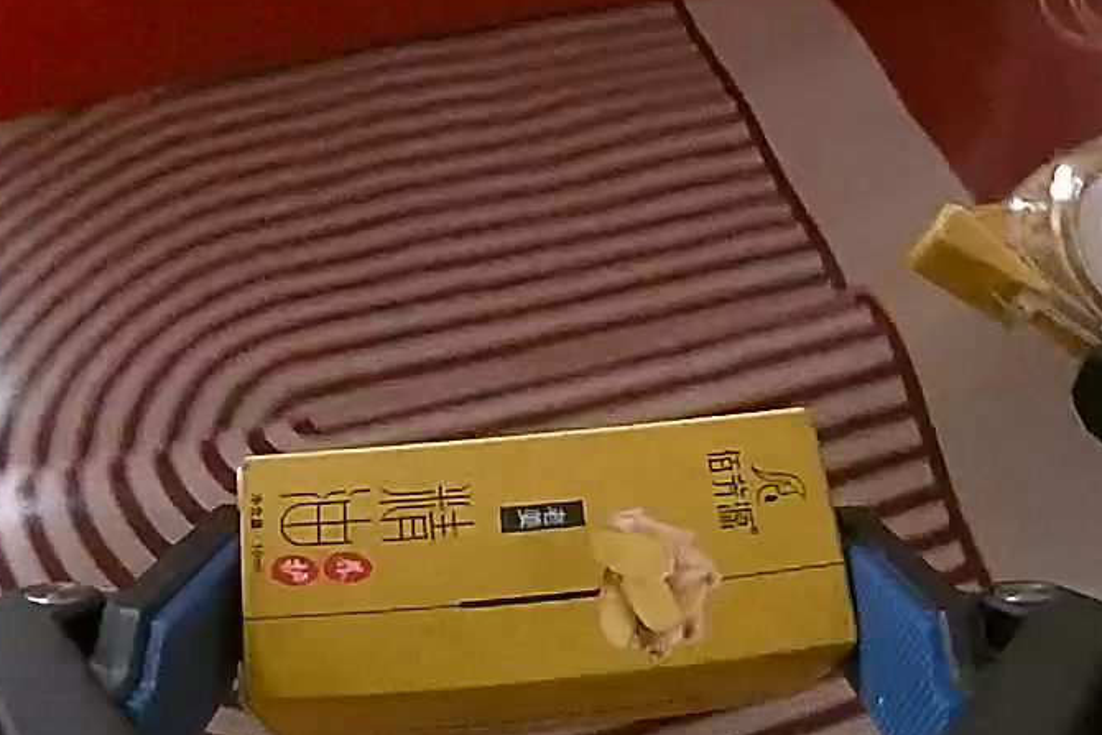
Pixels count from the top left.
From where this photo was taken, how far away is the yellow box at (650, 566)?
The yellow box at (650, 566) sits about 13 centimetres away.
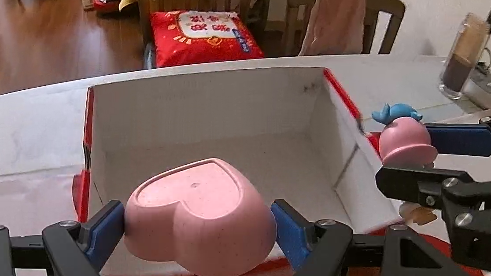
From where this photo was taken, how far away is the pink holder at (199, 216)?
The pink holder at (199, 216) sits about 12 centimetres away.
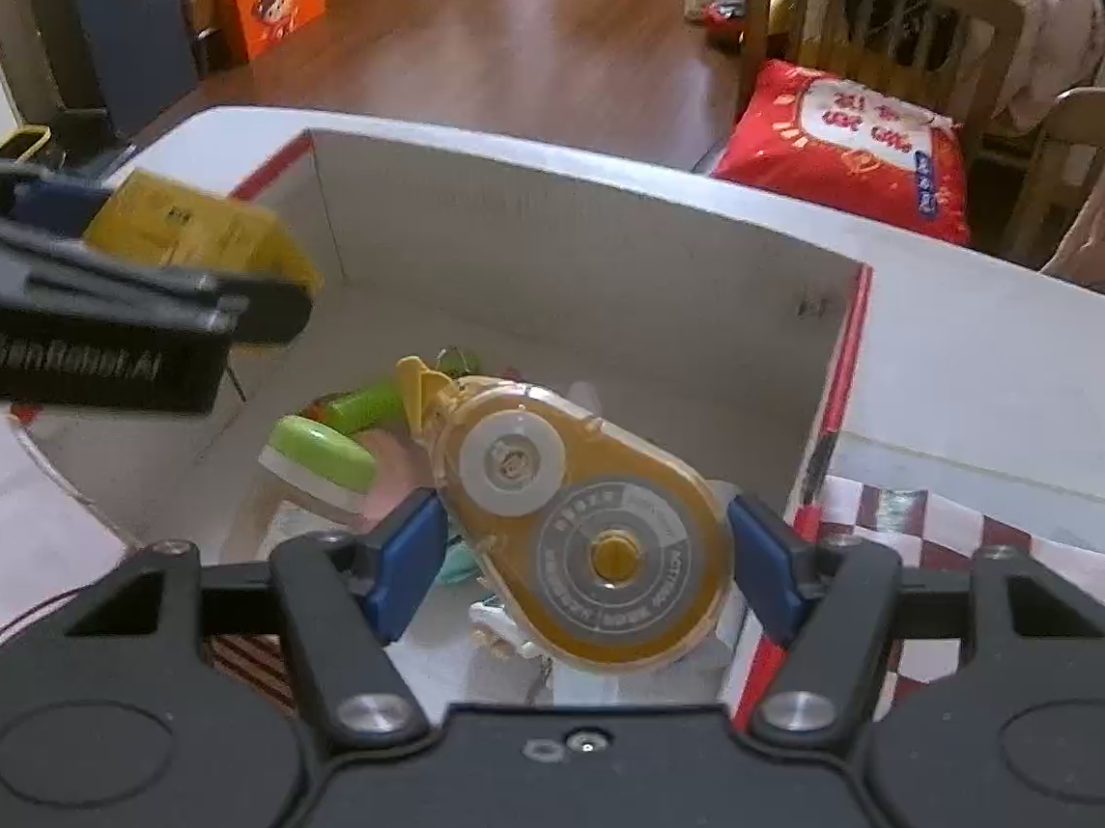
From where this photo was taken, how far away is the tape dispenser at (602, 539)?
The tape dispenser at (602, 539) sits about 13 centimetres away.
